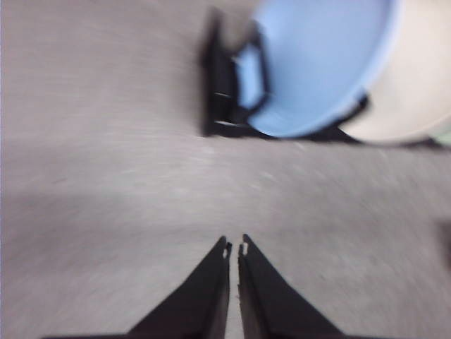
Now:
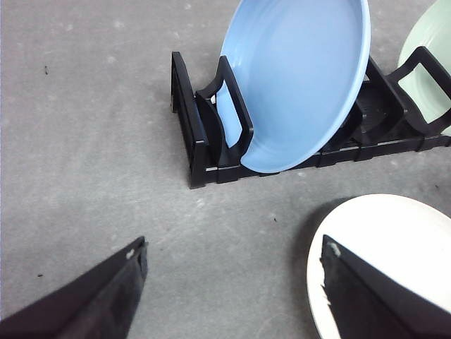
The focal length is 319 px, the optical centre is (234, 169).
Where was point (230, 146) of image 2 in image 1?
[244, 106]
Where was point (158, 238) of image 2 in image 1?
[166, 171]
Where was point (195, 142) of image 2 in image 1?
[214, 95]
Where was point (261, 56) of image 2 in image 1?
[289, 30]
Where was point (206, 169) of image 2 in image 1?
[216, 121]
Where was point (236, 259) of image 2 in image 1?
[229, 204]
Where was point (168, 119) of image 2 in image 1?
[192, 69]
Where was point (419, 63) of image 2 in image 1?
hidden
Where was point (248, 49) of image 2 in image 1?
[279, 20]
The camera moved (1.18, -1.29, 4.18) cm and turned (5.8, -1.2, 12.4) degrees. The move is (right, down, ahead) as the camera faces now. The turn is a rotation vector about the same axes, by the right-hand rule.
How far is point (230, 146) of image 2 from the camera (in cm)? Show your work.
In image 1: (244, 106)
Lens distortion: small
Corrected for the turn = (244, 106) rotated by (-5.8, 1.2, -12.4) degrees = (240, 137)
Disparity in x = 240 − 230 = 10 px
Pixels from centre = 240 − 234 = 6 px
Depth = (focal length × move right − pixels from centre × move ahead) ÷ disparity = (319 × 1.18 − 6 × 4.18) ÷ 10 = (376.42 − 25.08) ÷ 10 = 351.34 ÷ 10 = 35.1 cm
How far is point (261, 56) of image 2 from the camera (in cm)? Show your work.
In image 1: (289, 30)
Lens distortion: small
Corrected for the turn = (289, 30) rotated by (-5.8, 1.2, -12.4) degrees = (267, 58)
Disparity in x = 267 − 261 = 6 px, too small to triangulate
Estimated depth ≈ 36.2 cm
